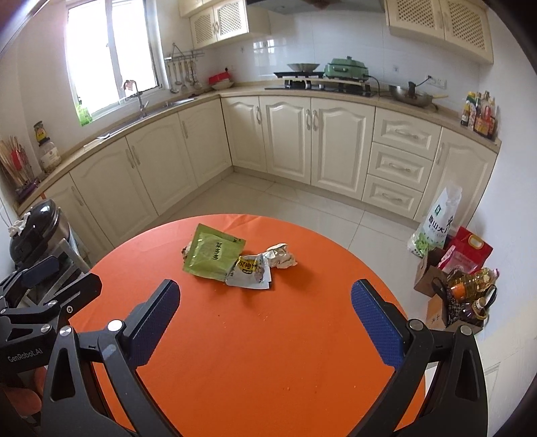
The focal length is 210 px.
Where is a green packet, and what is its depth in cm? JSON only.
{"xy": [215, 251], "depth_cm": 29.8}
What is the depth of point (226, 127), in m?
1.745
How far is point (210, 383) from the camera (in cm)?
17.5
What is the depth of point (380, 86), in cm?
115.2
